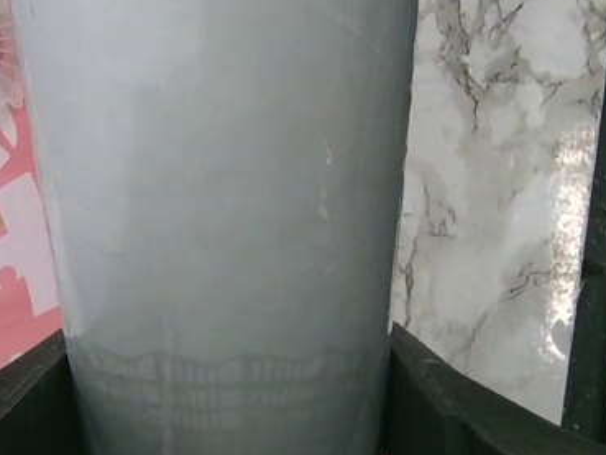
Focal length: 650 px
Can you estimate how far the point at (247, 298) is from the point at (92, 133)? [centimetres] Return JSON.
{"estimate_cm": 3.0}

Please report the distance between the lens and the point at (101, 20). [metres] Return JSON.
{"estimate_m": 0.079}

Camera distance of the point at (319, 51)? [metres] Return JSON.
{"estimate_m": 0.083}

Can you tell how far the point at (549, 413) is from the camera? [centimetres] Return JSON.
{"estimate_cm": 29.4}

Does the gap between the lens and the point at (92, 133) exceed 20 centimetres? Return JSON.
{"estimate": false}

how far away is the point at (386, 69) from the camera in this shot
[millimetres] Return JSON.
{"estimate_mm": 91}

